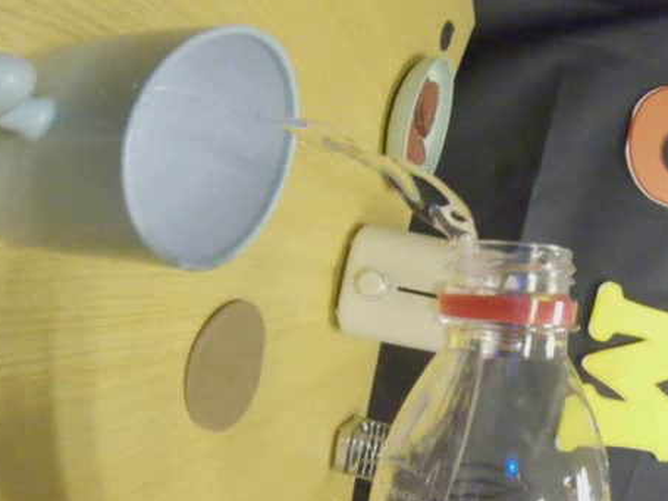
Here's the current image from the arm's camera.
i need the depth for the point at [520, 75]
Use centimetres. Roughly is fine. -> The camera is 81 centimetres from the point at [520, 75].
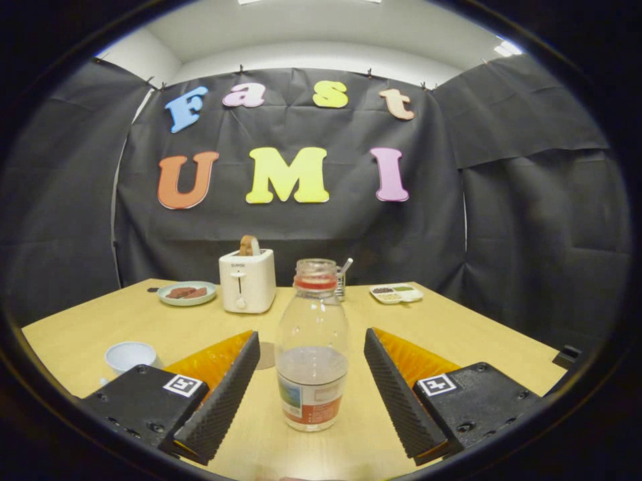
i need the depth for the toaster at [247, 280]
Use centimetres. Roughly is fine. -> The camera is 51 centimetres from the toaster at [247, 280].
